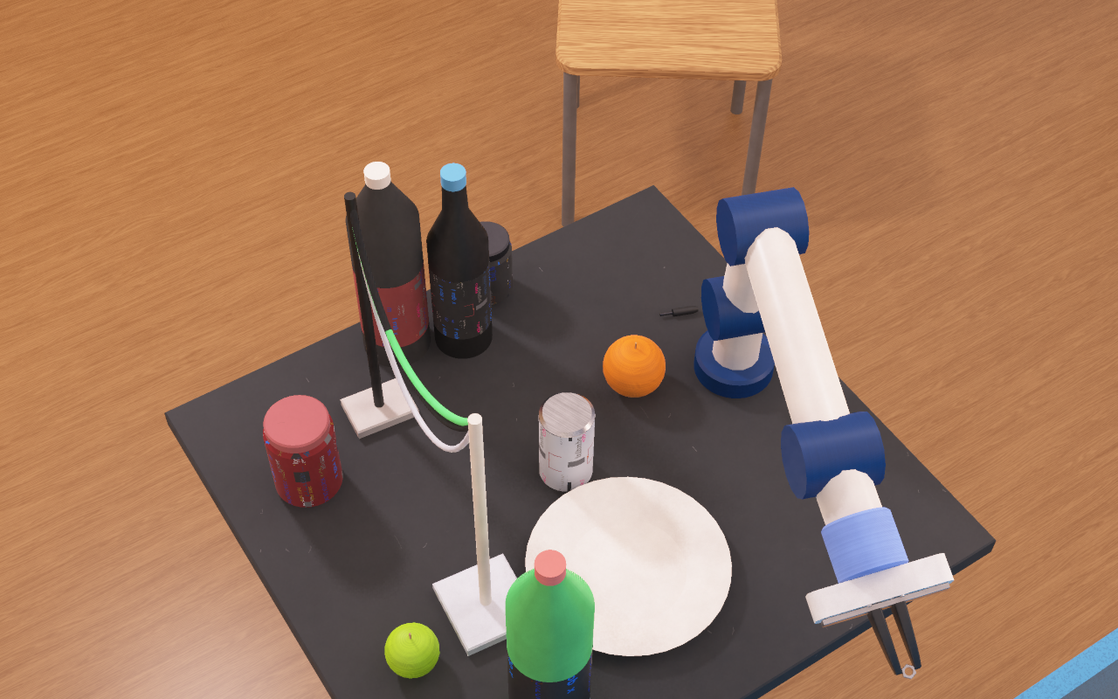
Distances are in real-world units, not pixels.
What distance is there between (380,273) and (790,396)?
1.738 feet

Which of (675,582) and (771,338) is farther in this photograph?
(675,582)

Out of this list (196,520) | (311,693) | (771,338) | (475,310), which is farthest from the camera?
(196,520)

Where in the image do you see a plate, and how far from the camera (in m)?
(639, 561), 1.764 m

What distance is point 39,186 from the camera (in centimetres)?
332.2

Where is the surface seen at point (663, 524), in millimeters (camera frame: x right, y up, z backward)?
(125, -209, -1794)

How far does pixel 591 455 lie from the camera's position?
180.1 cm

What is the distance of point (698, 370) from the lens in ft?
6.31

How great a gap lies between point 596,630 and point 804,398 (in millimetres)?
366

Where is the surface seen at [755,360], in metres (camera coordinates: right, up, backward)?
(0.251, -0.014, -1.911)

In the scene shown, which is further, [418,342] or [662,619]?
[418,342]

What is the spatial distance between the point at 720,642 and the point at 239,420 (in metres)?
0.66

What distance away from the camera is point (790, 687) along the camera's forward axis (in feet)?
8.46

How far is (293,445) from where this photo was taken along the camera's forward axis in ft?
5.63

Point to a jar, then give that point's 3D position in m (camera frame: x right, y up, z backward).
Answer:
[302,451], at (-0.294, -0.117, -1.723)

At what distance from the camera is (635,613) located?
1721mm

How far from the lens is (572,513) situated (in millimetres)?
1795

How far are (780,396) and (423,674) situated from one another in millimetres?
593

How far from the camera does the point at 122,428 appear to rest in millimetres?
2910
